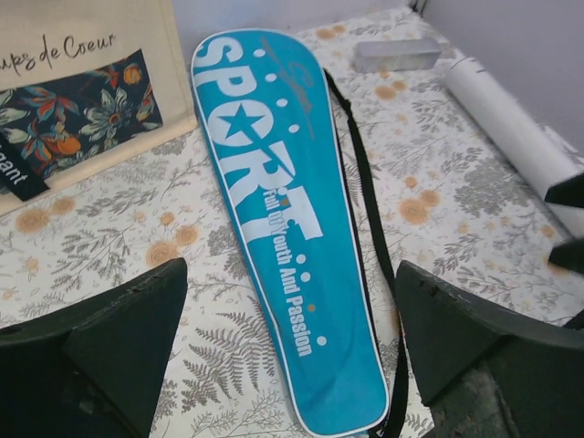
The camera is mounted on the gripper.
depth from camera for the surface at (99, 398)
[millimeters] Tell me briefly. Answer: In camera coordinates, the surface at (99, 398) has a depth of 84 millimeters.
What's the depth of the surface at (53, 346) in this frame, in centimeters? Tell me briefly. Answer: The surface at (53, 346) has a depth from the camera of 6.8 centimeters.
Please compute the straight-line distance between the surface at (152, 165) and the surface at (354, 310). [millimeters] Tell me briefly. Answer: The surface at (354, 310) lies at a distance from the surface at (152, 165) of about 361 millimeters.
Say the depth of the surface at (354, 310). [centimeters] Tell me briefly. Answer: From where the picture was taken, the surface at (354, 310) is about 40.9 centimeters away.
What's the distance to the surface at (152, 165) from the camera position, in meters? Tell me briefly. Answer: The distance from the camera to the surface at (152, 165) is 0.534 meters.
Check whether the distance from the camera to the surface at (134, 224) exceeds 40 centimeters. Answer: yes
